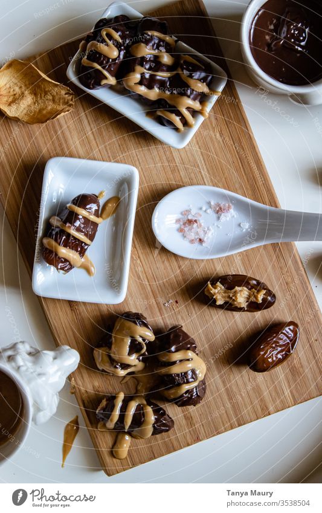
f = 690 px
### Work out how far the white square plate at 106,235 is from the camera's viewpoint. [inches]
17.8 inches

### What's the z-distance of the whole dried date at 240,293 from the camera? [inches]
17.6 inches

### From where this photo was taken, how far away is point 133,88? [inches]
16.6 inches

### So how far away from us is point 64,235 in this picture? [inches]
16.7 inches

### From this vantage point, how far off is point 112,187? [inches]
17.6 inches

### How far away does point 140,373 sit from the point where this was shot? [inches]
18.0 inches

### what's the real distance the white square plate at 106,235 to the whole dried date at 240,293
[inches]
3.7 inches

